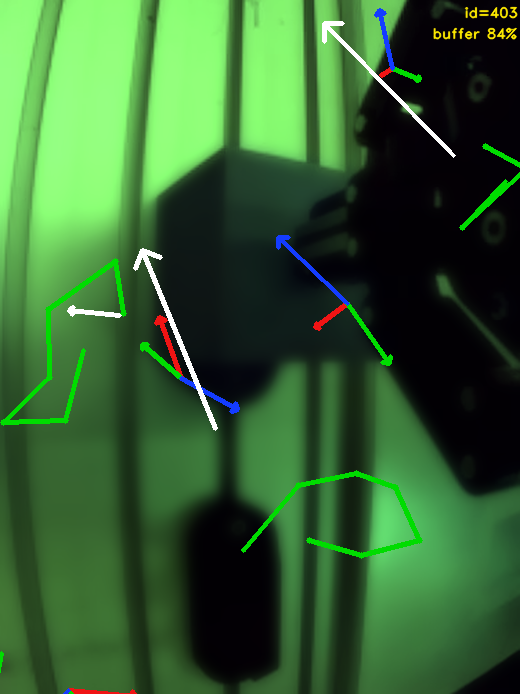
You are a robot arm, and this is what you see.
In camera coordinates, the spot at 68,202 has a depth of 21.3 cm.
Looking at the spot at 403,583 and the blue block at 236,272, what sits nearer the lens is the blue block at 236,272.
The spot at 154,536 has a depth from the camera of 23.3 cm.
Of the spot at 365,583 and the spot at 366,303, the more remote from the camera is the spot at 365,583.
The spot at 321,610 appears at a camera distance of 28.1 cm.
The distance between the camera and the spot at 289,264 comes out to 18.5 cm.
